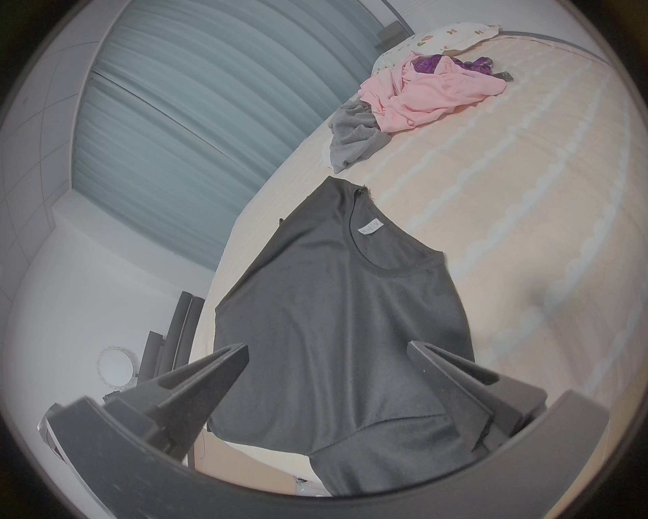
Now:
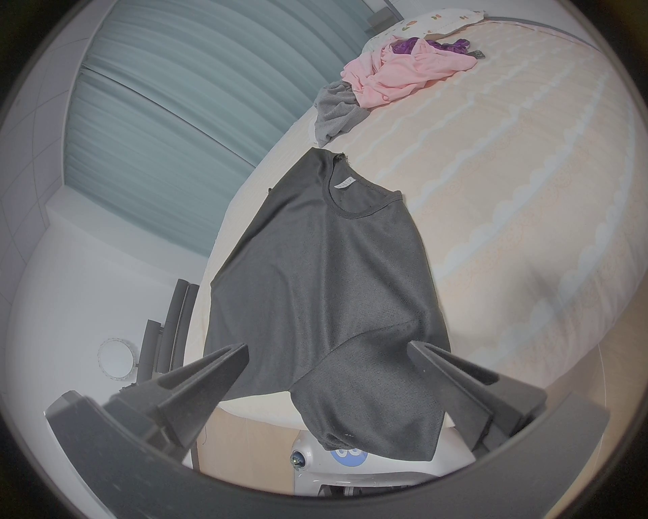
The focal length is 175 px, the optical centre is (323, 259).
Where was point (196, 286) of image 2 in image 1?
[201, 300]
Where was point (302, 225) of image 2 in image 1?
[320, 270]
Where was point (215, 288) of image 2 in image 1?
[219, 315]
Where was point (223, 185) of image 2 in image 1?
[231, 199]
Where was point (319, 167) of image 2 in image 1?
[337, 200]
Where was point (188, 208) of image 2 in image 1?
[195, 221]
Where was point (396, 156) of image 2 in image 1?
[431, 199]
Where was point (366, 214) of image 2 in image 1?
[399, 273]
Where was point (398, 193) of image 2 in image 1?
[440, 254]
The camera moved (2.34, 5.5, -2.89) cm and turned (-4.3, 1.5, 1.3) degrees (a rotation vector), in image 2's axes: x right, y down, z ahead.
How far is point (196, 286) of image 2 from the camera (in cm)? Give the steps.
In image 1: (201, 300)
Lens distortion: too large to triangulate
Depth ≈ 209.0 cm
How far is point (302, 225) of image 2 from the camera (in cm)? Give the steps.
In image 1: (320, 270)
Lens distortion: small
With the camera's turn undone = (320, 270) rotated by (4.3, -1.5, -1.3) degrees = (316, 257)
Parallax in y = 257 - 225 = 32 px
Pixels from centre = 257 - 259 = -2 px
Depth = (focal length × move down - pixels from centre × move ahead) / parallax = (175 × 5.5 - (-2) × (-2.89)) / 32 = (962.5 - 5.78) / 32 = 956.72 / 32 = 29.9 cm
